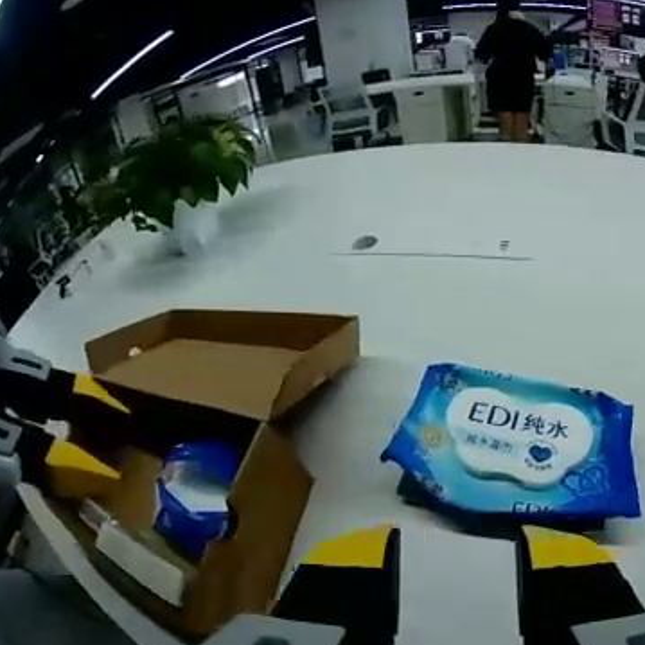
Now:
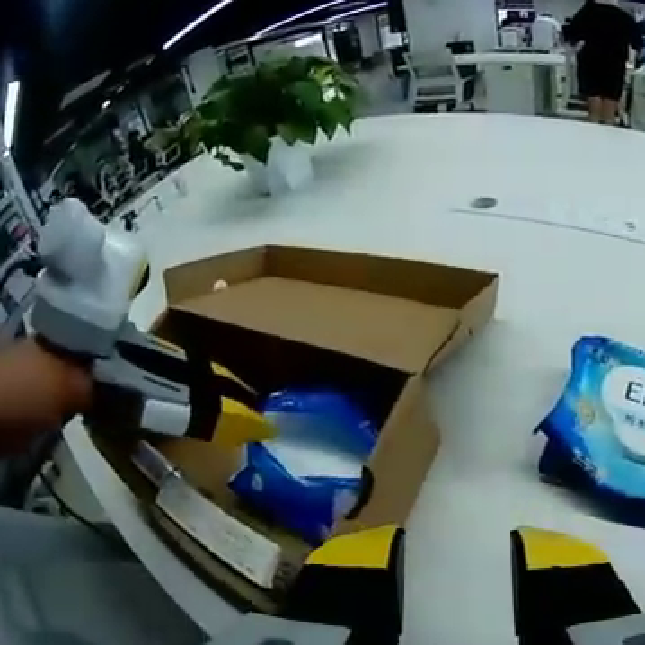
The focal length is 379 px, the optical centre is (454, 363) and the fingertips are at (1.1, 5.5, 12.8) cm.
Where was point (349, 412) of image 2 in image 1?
[227, 456]
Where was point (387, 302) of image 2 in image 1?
[259, 354]
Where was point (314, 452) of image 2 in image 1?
[208, 492]
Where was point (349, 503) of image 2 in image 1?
[221, 535]
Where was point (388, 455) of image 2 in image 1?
[248, 489]
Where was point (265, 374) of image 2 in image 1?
[171, 429]
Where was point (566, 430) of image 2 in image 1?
[407, 456]
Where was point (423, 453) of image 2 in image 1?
[291, 486]
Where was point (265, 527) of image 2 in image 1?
[176, 558]
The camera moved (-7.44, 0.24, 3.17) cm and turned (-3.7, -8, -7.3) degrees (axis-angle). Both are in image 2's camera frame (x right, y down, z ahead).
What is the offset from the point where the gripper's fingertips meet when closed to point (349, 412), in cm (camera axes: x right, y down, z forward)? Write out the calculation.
In image 1: (227, 456)
Lens distortion: too large to triangulate
Depth by eye ≈ 24.2 cm
Right of the camera ≈ -6.9 cm
Down from the camera ≈ 3.2 cm
From the fingertips = (right, down, depth) − fingertips = (-6.9, 3.2, 24.2) − (1.1, 5.5, 12.8) = (-8.0, -2.3, 11.4) cm
Between the fingers? no
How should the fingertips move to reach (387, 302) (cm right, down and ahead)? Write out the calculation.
In image 1: (259, 354)
Lens distortion: too large to triangulate
Depth by eye ≈ 35.6 cm
Right of the camera = (x − centre x) × depth / focal length = (387 − 454) × 35.6 / 379 = -6.3 cm
Down from the camera = (y − centre y) × depth / focal length = (302 − 363) × 35.6 / 379 = -5.7 cm
From the fingertips = (right, down, depth) − fingertips = (-6.3, -5.7, 35.6) − (1.1, 5.5, 12.8) = (-7.4, -11.2, 22.8) cm
Between the fingers? no
